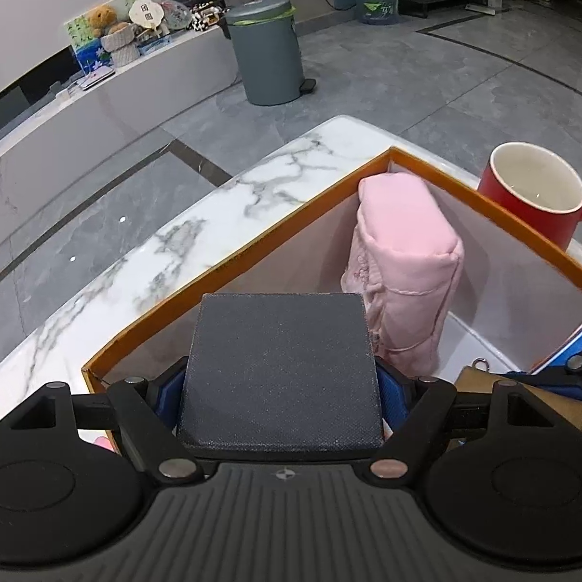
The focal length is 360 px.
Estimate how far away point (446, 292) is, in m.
0.155
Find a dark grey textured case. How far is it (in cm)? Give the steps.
Location: (277, 367)
Opposite edges: (186, 373), (376, 372)
Size in the image = sqrt((376 - 186)^2 + (373 - 372)^2) = 190 px
Physical size ≈ 6.4 cm
Depth = focal length * physical size / size in the image = 360 * 6.4 / 190 = 12.1 cm
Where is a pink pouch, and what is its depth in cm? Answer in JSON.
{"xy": [405, 263], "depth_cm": 14.1}
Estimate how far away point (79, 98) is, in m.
1.084
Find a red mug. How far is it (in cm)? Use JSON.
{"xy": [525, 178], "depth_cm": 23.2}
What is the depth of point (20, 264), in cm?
104.5
